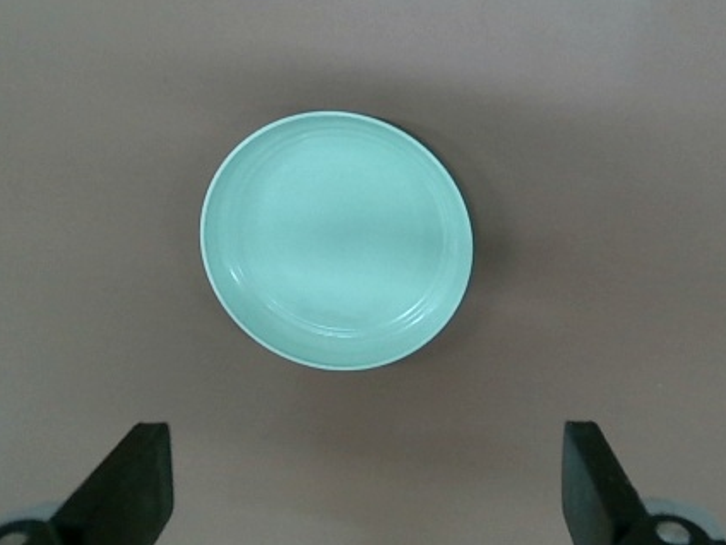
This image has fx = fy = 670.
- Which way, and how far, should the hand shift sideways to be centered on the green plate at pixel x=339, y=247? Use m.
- Left 0.043m
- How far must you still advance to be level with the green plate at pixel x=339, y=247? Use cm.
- ~32.9cm
